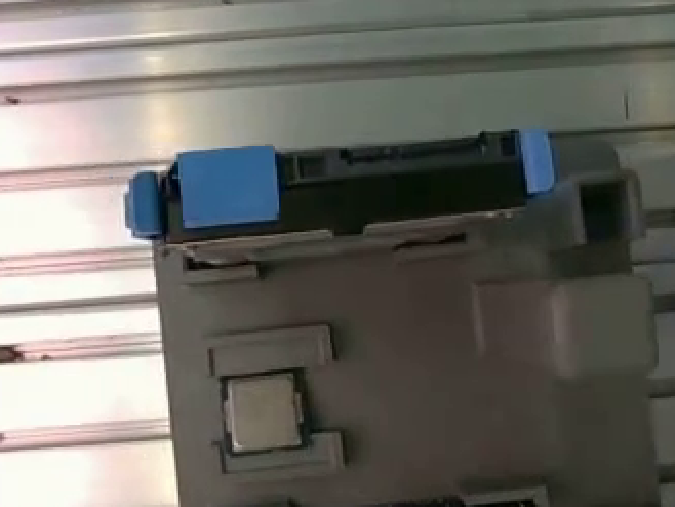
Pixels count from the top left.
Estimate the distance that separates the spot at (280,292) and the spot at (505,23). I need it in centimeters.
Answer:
16.6 centimeters
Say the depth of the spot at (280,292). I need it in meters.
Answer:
0.367 meters
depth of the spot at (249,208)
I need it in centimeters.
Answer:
21.7 centimeters
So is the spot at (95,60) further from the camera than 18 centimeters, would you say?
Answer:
yes
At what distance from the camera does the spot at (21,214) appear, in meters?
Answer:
0.371 meters
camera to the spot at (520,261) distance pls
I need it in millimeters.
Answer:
376 millimeters
